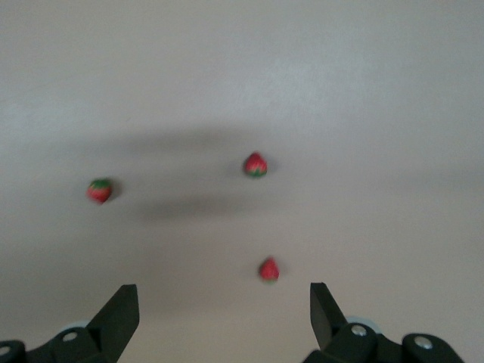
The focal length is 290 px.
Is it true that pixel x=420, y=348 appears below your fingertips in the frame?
Yes.
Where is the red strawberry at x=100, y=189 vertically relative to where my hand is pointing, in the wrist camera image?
The gripper's vertical error to the red strawberry at x=100, y=189, expressed in its own frame, is 2.1 centimetres up.
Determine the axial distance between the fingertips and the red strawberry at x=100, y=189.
Projected onto the approach axis, the distance from the fingertips to the red strawberry at x=100, y=189 comes to 25.7 centimetres.
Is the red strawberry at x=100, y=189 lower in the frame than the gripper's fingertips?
No.
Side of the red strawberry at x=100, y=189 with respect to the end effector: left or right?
The side of the gripper that the red strawberry at x=100, y=189 is on is the left.
